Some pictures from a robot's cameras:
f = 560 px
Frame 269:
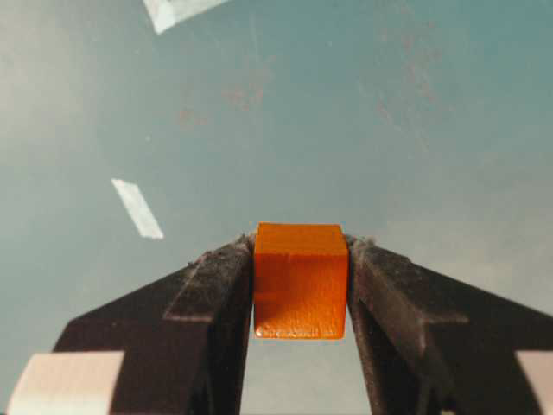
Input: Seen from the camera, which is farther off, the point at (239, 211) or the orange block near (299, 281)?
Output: the point at (239, 211)
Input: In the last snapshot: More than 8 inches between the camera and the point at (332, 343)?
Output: yep
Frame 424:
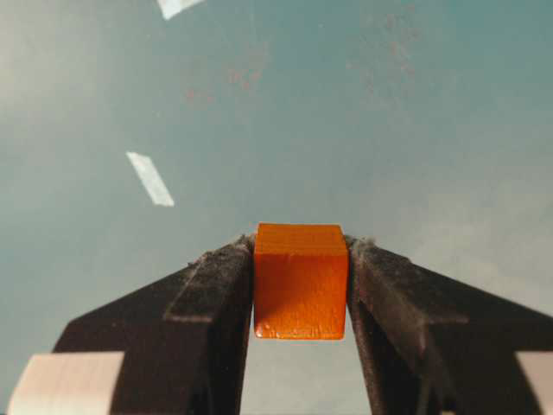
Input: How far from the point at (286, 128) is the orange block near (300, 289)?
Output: 7.4 inches
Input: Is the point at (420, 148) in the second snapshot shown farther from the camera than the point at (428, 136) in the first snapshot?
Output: yep
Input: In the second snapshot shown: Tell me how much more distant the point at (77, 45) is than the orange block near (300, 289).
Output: 6.5 inches
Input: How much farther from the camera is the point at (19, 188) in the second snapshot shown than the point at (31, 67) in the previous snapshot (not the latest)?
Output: 2.5 inches
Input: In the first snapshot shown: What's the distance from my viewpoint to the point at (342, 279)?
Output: 4.9 inches
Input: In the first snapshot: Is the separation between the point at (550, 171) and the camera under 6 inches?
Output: nope
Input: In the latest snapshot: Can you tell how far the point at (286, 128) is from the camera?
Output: 12.0 inches
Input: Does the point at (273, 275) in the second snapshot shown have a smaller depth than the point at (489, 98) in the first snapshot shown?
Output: yep
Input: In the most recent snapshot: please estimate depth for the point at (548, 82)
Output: 11.6 inches
